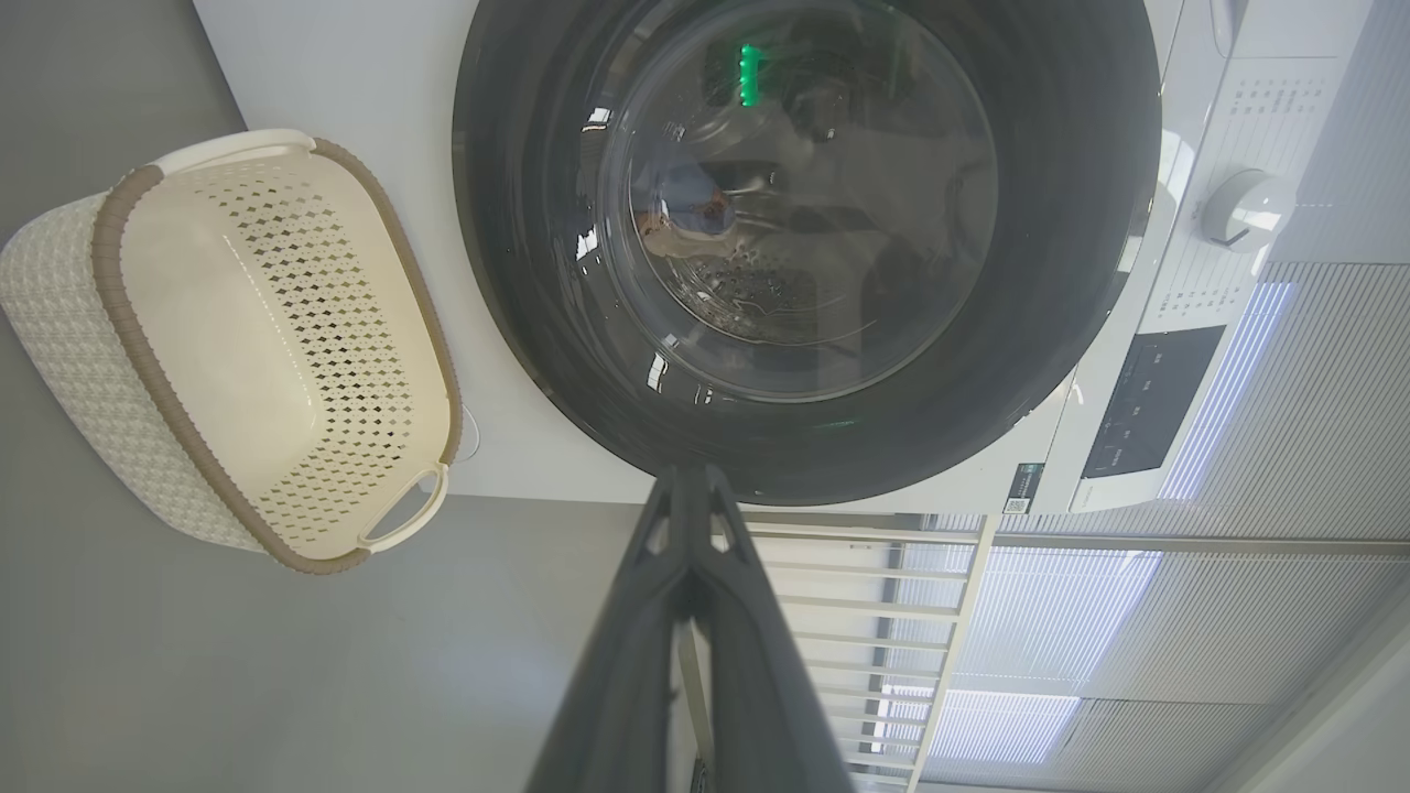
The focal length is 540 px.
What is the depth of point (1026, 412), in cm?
40.3
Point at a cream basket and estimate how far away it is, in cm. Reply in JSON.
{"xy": [217, 304], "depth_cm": 42.2}
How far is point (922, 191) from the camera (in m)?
0.380
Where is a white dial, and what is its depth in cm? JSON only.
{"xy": [1250, 205], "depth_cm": 34.4}
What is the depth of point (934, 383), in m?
0.421
